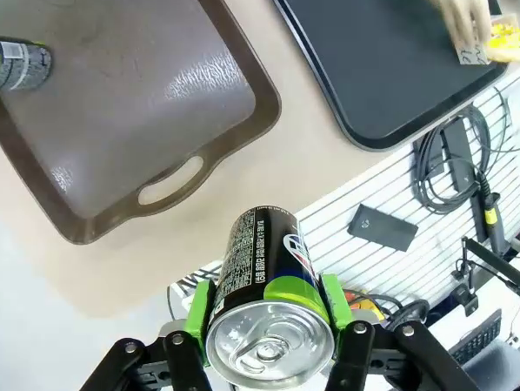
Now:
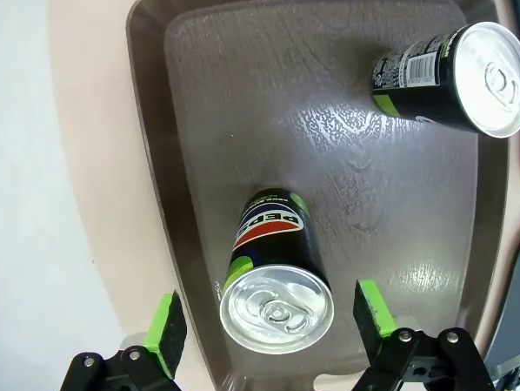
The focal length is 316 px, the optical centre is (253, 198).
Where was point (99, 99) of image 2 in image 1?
out of view
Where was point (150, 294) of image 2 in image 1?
out of view
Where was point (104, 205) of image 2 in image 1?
out of view
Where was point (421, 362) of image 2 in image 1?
on the gripper
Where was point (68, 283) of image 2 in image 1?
out of view
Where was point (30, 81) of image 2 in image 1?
out of view
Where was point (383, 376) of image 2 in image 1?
on the gripper
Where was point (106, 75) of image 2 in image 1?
out of view
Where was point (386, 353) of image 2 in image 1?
on the gripper
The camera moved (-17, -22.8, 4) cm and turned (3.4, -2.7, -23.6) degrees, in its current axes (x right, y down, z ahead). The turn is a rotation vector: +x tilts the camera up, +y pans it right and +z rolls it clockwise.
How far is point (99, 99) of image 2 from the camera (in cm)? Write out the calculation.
In image 1: out of view, so can't triangulate
Estimated depth ≈ 22.4 cm
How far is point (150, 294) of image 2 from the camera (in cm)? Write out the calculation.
In image 1: out of view, so can't triangulate
Estimated depth ≈ 27.8 cm
